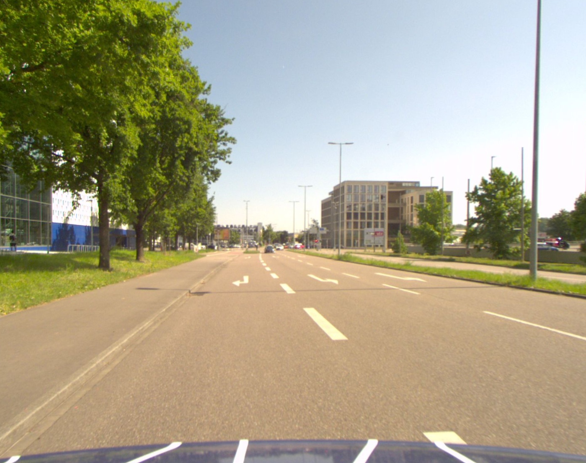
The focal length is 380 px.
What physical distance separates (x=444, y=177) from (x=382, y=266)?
37.1 meters

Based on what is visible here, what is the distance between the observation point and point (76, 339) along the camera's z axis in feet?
19.9

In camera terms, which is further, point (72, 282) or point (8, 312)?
point (72, 282)

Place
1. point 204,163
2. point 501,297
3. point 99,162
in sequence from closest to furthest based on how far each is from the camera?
point 501,297
point 99,162
point 204,163

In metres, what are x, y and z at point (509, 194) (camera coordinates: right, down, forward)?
(23.43, -3.98, 46.15)

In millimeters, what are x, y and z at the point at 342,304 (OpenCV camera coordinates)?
(1251, 2019, 10691)

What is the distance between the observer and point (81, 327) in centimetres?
690

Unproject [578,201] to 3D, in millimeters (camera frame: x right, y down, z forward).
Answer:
(22948, -2356, 34901)

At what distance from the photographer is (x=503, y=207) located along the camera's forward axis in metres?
43.6

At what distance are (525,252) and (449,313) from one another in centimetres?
3718

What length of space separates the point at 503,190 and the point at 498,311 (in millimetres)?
39367

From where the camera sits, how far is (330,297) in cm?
1206

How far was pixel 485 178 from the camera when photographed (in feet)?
156

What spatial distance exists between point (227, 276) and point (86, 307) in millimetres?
11821

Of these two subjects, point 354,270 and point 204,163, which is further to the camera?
point 204,163

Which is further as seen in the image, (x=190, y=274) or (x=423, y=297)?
(x=190, y=274)

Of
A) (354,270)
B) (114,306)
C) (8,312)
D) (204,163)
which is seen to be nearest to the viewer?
(8,312)

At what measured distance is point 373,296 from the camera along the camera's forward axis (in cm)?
1220

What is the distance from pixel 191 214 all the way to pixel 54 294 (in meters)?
43.3

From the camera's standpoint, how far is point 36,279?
507 inches

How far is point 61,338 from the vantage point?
6068 mm

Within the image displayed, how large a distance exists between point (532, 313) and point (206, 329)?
7.50 metres

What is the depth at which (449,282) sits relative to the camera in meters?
16.4
